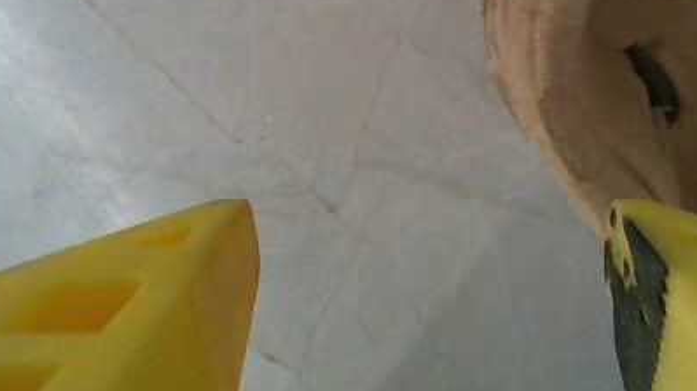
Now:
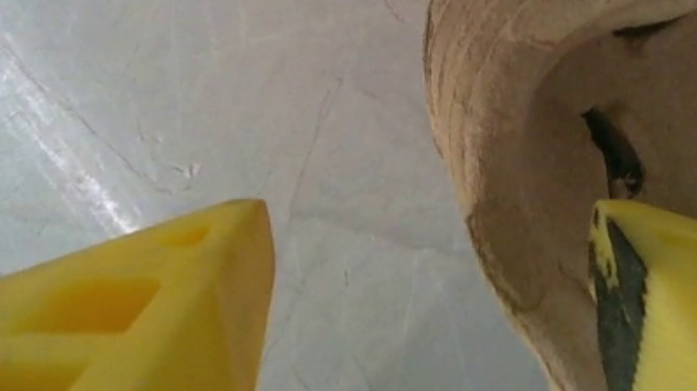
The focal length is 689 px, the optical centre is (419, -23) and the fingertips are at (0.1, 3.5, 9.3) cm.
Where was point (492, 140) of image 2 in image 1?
[559, 35]
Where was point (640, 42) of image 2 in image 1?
out of view
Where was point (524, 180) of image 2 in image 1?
[583, 79]
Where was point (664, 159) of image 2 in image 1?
out of view
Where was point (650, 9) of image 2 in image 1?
out of view
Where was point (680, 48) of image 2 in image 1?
out of view
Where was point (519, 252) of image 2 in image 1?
[584, 145]
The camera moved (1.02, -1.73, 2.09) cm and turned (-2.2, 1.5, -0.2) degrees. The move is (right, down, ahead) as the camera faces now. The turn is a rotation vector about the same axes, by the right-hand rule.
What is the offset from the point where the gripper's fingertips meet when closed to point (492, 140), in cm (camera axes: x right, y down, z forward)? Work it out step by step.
Same point in image 1: (559, 35)
Lens distortion: small
With the camera's turn undone = (559, 35) rotated by (2.2, -1.5, 0.2) degrees = (540, 9)
Disparity in y = 9 - 140 = -131 px
Pixels from centre = 9 - (-23) = 32 px
Depth = (focal length * move down - pixels from centre * move ahead) / disparity = (689 * (-1.73) - 32 * 2.09) / (-131) = (-1191.97 - 66.88) / (-131) = -1258.85 / (-131) = 9.6 cm
Right of the camera = (x - centre x) * depth / focal length = (492 - 419) * 9.6 / 689 = 1.0 cm
Down from the camera = (y - centre y) * depth / focal length = (140 - (-23)) * 9.6 / 689 = 2.3 cm
Offset = (right, down, depth) - fingertips = (1.0, 2.3, 9.6) - (0.1, 3.5, 9.3) = (0.9, -1.2, 0.3) cm
Between the fingers? maybe
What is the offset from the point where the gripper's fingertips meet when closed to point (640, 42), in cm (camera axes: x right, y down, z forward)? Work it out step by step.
Same point in image 1: out of view, so can't triangulate
Depth ≈ 14.2 cm
Right of the camera = (x - centre x) * depth / focal length = (640 - 419) * 14.2 / 689 = 4.6 cm
Down from the camera = (y - centre y) * depth / focal length = (42 - (-23)) * 14.2 / 689 = 1.3 cm
Offset = (right, down, depth) - fingertips = (4.6, 1.3, 14.2) - (0.1, 3.5, 9.3) = (4.5, -2.2, 4.9) cm
Between the fingers? no
